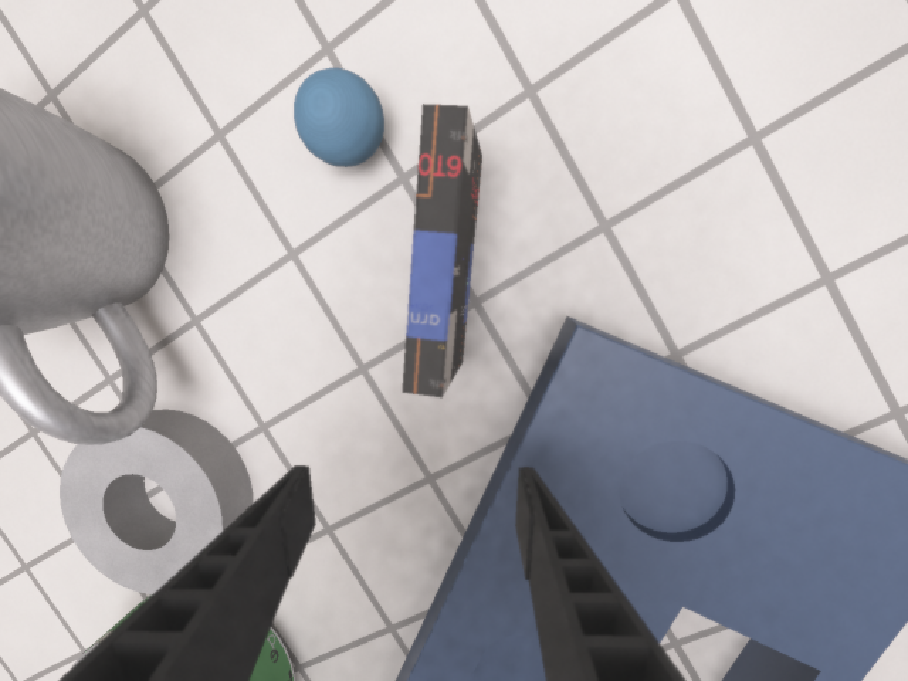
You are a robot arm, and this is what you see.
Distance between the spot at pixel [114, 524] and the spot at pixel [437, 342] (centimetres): 16.2
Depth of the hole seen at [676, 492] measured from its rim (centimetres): 0.5
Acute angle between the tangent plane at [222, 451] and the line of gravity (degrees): 0
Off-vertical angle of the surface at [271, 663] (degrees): 0
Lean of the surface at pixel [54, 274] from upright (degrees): 4
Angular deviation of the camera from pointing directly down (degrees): 12
